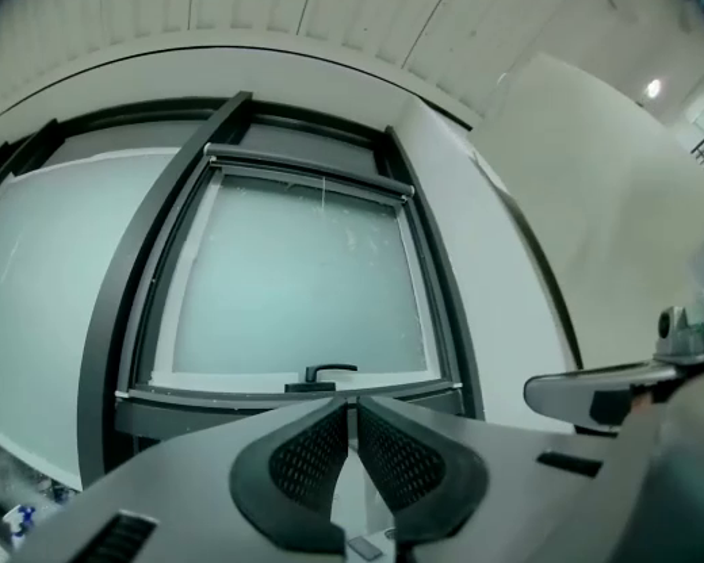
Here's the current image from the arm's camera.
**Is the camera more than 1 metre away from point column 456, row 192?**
no

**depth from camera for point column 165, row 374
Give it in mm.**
It's about 339 millimetres away.

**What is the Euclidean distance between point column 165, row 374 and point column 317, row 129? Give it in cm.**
The distance is about 142.6 centimetres.

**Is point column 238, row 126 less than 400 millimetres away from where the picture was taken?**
no

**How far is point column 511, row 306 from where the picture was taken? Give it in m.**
The depth is 0.455 metres.

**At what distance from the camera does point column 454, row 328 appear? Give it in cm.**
Maybe 57.6 centimetres.

